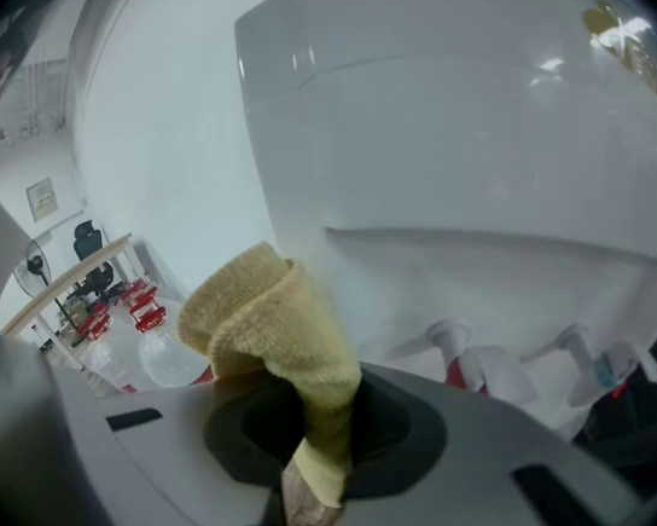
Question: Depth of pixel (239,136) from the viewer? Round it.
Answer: 0.34 m

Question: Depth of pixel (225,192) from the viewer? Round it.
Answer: 0.43 m

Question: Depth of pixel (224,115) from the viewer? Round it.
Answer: 0.33 m

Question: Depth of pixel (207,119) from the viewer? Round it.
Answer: 0.34 m

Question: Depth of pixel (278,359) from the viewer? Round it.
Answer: 0.07 m

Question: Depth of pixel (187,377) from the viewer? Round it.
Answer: 0.47 m

